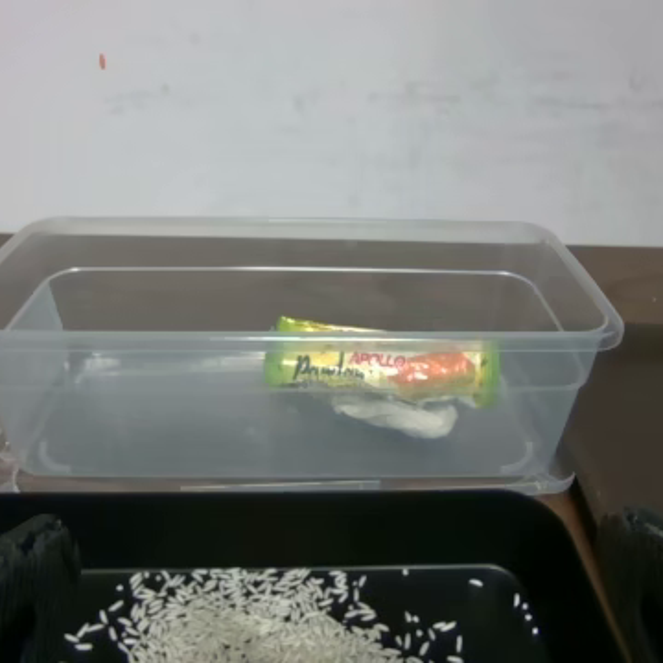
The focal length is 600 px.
The black tray @ x=485, y=535 - right of the hand or not?
Answer: yes
Is the black tray @ x=485, y=535 beyond where the jaws end up after a 19 cm advance along their pointing direction?
Answer: no
